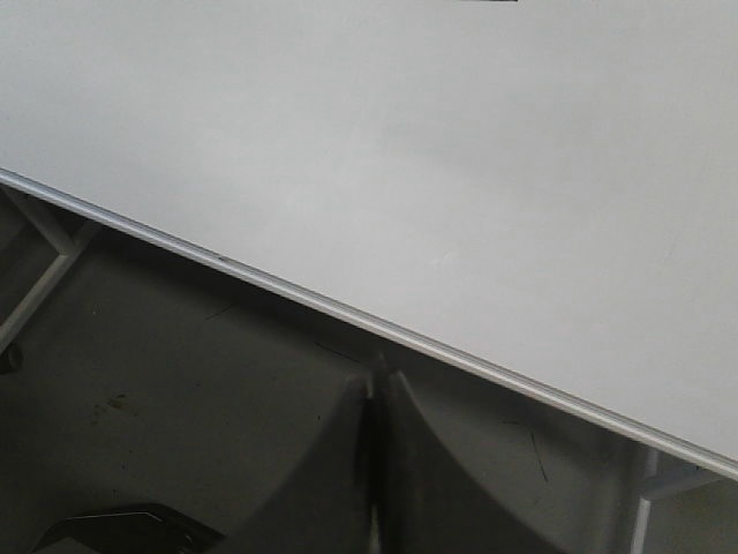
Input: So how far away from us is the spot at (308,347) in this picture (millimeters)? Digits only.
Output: 1074
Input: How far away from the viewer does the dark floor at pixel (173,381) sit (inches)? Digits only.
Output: 40.8
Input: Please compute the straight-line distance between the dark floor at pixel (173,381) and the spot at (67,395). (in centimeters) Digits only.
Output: 18.3
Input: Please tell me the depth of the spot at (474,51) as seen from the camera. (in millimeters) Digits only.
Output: 376
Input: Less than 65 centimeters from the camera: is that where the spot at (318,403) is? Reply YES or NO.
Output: NO.
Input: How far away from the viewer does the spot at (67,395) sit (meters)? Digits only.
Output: 1.016
